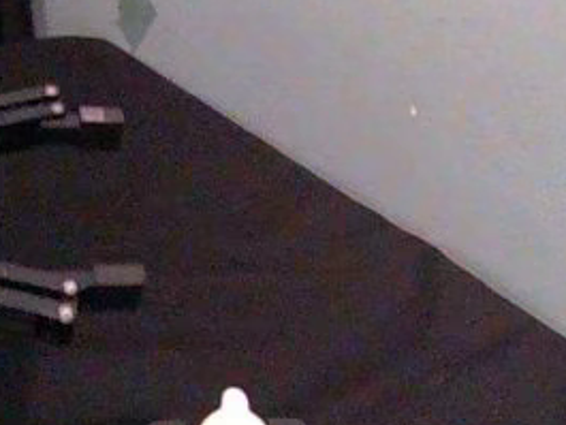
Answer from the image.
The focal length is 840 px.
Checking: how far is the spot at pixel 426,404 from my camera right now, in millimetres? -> The camera is 406 mm from the spot at pixel 426,404.
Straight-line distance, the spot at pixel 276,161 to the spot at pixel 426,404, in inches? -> 9.6 in or so.
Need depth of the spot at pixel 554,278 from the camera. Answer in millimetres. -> Roughly 464 mm.
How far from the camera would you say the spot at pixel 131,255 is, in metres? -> I'd estimate 0.491 m.
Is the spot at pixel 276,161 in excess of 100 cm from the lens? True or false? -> false
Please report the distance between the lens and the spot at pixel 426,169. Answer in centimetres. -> Depth: 51.5 cm.
